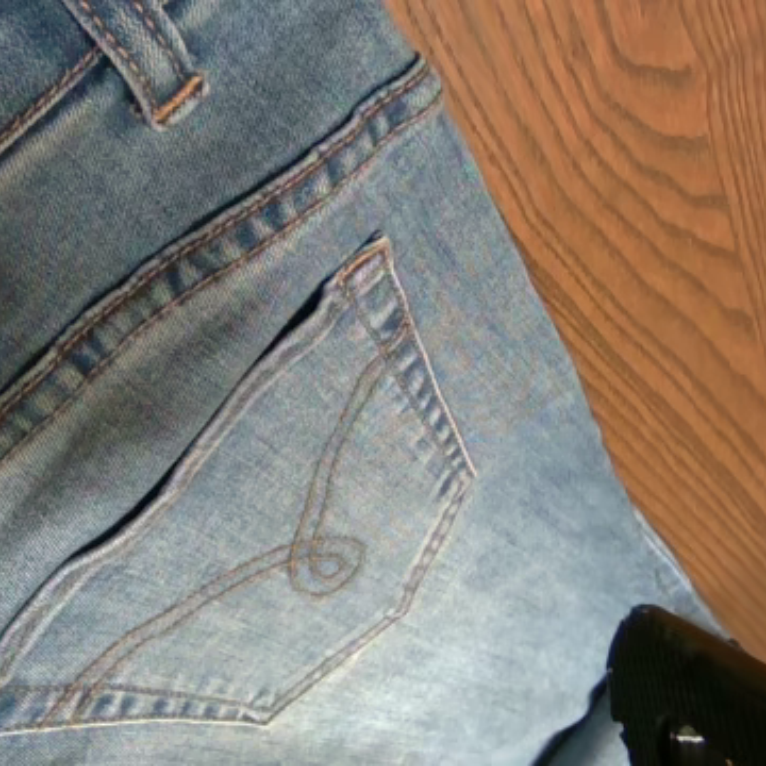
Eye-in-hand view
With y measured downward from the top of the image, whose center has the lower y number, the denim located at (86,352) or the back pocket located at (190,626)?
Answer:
the denim
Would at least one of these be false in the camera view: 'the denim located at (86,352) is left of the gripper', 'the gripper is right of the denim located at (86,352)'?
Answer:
no
